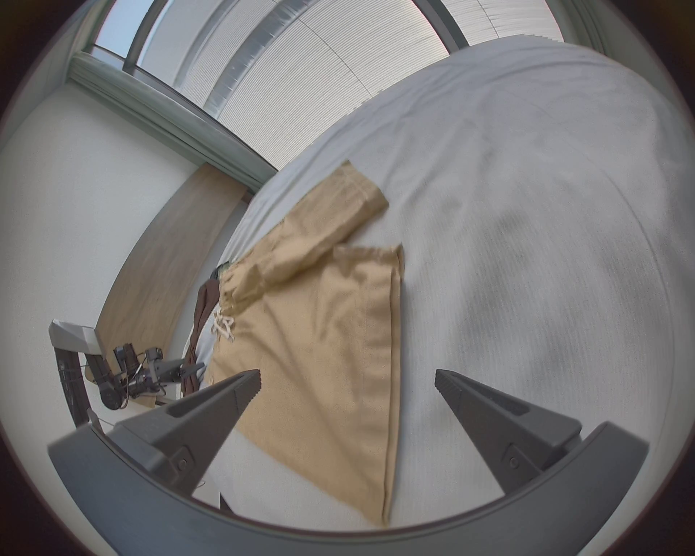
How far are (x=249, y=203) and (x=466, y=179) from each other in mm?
1444

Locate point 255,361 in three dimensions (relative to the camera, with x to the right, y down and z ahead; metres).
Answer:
(-0.141, 0.126, 0.259)

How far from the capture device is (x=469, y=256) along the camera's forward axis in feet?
0.41

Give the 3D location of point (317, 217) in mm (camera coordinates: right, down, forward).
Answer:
(-54, -112, 328)

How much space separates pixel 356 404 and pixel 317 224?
271mm

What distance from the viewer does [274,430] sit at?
17.6 centimetres

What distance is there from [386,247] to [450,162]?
0.13 meters

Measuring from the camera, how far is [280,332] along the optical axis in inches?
9.37

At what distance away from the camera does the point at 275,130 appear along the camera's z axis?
98.3 cm

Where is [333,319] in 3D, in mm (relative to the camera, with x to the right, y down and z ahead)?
(-13, 39, 179)

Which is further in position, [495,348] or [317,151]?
[317,151]

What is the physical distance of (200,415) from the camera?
0.04 metres

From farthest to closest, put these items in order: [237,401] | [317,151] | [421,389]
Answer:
[317,151], [421,389], [237,401]

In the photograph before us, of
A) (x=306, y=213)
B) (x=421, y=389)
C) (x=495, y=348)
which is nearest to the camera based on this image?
(x=495, y=348)

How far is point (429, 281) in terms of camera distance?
141mm

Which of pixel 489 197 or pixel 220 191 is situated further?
pixel 220 191

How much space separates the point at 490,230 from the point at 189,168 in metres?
1.67

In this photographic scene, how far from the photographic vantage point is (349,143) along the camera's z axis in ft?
1.43

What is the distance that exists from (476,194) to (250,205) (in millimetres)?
1375

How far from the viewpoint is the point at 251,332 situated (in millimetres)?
285

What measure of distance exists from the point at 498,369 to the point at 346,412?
11.6cm

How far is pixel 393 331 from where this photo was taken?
0.14 metres

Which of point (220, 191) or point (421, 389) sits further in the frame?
point (220, 191)
